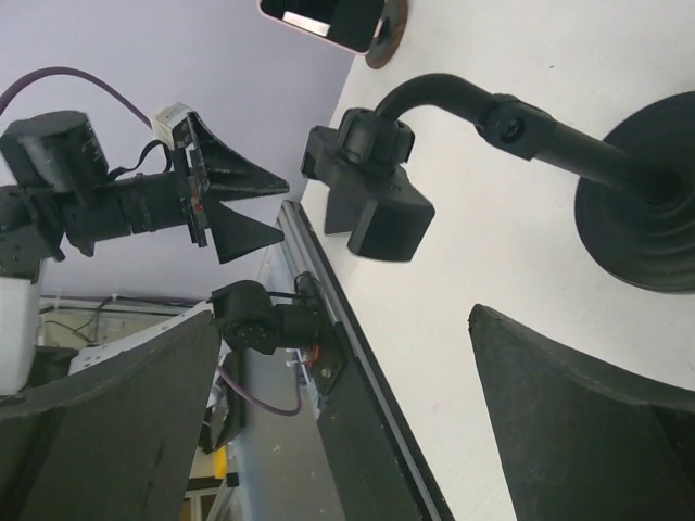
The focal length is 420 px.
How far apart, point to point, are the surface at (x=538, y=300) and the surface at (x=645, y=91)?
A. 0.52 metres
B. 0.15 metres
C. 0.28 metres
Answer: B
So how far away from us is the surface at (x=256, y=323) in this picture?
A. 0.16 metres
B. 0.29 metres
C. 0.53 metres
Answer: C
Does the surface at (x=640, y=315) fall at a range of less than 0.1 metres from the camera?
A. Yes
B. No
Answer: B
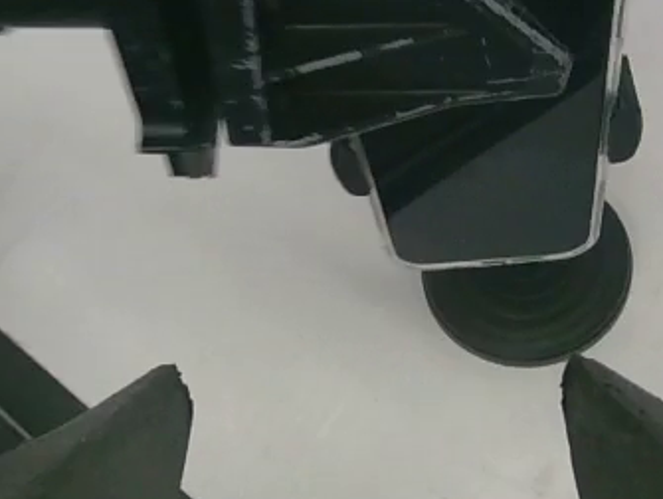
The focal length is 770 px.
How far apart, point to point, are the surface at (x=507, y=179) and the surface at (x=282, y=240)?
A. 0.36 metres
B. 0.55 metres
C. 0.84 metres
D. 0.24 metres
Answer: D
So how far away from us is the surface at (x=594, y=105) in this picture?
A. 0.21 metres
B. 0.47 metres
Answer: A
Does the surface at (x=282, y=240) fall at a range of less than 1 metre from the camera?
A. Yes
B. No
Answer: A
